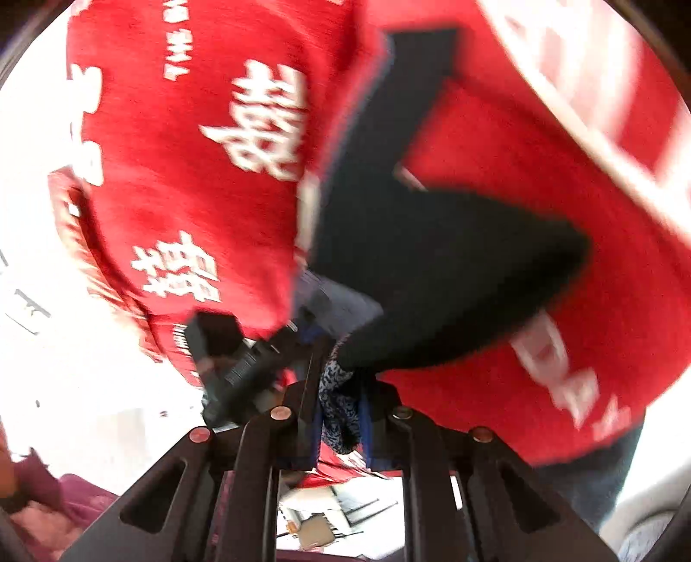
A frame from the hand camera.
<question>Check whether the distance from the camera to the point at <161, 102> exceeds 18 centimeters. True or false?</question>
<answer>true</answer>
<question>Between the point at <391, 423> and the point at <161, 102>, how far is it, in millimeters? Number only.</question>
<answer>501</answer>
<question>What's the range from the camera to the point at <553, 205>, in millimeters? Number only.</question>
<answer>120</answer>
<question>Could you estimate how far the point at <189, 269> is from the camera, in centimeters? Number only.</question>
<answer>58.2</answer>
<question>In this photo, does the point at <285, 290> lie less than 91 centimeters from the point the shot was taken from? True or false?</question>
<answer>true</answer>
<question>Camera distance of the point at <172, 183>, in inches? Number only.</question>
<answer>15.3</answer>
